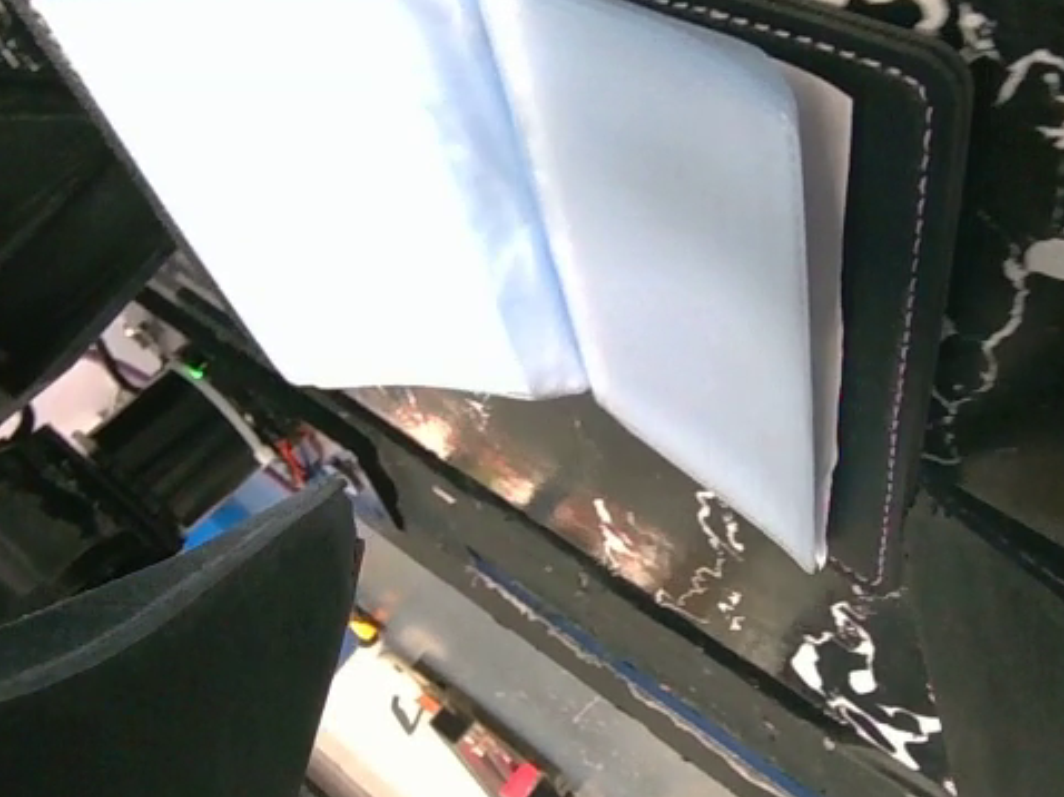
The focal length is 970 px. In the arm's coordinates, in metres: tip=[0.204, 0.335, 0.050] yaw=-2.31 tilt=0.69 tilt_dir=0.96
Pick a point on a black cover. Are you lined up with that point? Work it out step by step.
Black cover: at (904, 79)
Spot straight below the gripper: (701, 411)
Offset right in the image ≈ 0.015 m
Offset up in the image ≈ 0.068 m
Image right, in the arm's axes = (cos(yaw), sin(yaw)) = (cos(-2.31), sin(-2.31)) = (-0.674, -0.739)
Image up, in the arm's axes = (-sin(yaw), cos(yaw)) = (0.739, -0.674)
Move = offset right × image right + offset up × image up = 0.015 × (-0.674, -0.739) + 0.068 × (0.739, -0.674) = (0.040, -0.057) m
Goal = tip + move = (0.204, 0.335) + (0.040, -0.057) = (0.244, 0.278) m
Length of the move = √(0.040² + (-0.057)²) = 0.070 m
Lined up (within 0.02 m)? 0.070 ≥ 0.02, so no
